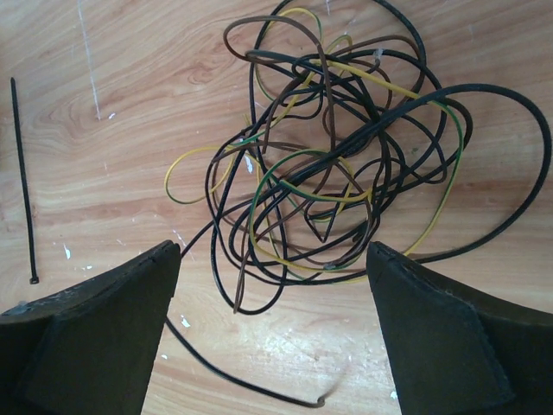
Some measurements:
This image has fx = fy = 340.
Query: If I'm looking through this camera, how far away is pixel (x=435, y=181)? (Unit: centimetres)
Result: 17.0 centimetres.
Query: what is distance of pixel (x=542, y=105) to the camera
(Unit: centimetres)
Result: 14.7 centimetres.
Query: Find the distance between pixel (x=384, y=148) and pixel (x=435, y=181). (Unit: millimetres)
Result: 32 millimetres.
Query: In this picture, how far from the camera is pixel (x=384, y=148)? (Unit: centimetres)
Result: 16.4 centimetres.
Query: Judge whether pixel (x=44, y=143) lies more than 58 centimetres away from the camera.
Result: No.
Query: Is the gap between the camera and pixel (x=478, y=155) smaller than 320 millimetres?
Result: Yes.
